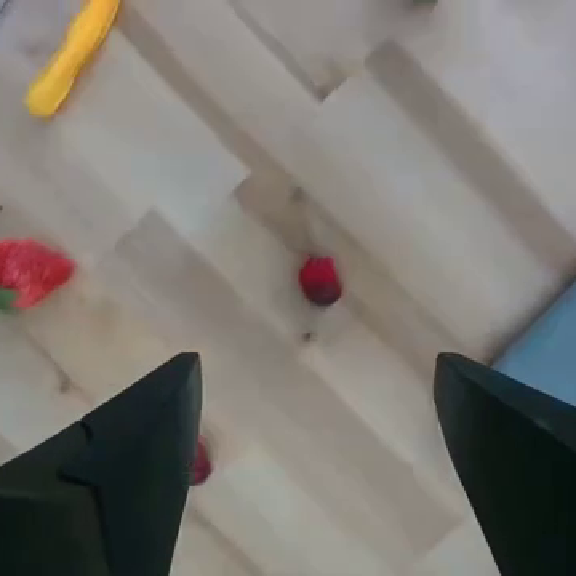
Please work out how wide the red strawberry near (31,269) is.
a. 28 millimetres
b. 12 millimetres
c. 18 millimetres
a

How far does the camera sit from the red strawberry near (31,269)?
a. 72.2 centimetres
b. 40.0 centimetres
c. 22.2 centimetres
c

